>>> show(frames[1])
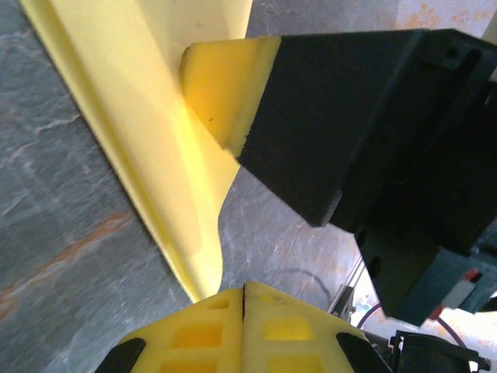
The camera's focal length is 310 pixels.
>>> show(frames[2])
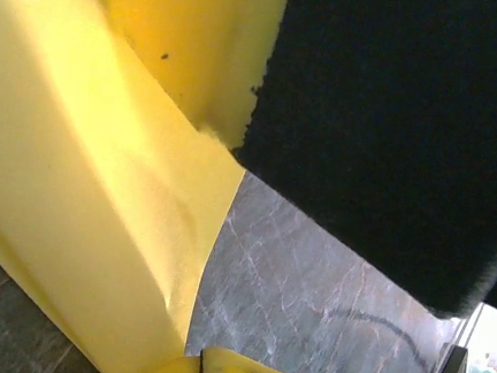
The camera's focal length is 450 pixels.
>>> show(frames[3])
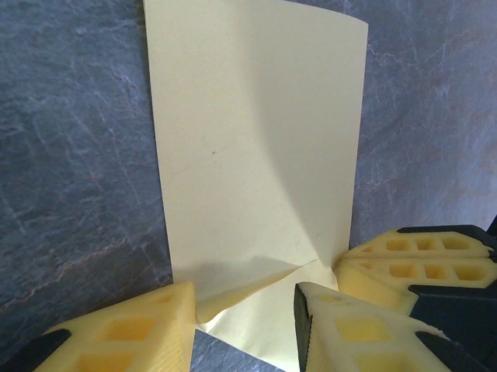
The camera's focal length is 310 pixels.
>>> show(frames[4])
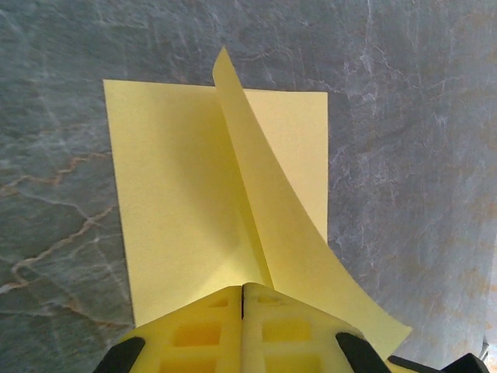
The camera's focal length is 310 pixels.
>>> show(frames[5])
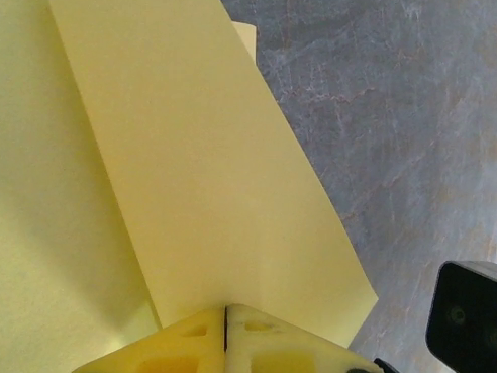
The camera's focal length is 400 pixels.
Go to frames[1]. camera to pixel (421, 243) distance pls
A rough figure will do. About 74 mm.
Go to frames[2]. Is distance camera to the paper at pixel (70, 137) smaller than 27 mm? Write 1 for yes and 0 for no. 0
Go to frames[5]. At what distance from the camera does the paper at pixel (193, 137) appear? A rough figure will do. Approximately 88 mm.
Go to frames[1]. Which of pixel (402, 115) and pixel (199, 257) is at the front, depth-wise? Pixel (402, 115) is closer to the camera.
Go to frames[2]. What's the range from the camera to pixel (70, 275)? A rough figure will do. It's 68 mm away.
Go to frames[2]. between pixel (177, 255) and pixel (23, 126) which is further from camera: pixel (177, 255)
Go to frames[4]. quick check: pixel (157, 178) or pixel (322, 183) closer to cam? Pixel (157, 178) is closer to the camera.
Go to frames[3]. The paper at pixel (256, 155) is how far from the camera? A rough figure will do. The camera is 108 mm from the paper at pixel (256, 155).
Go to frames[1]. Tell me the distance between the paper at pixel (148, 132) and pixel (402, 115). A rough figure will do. They're about 75 mm apart.
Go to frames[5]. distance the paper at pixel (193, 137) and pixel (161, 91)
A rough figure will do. Somewhere around 12 mm.
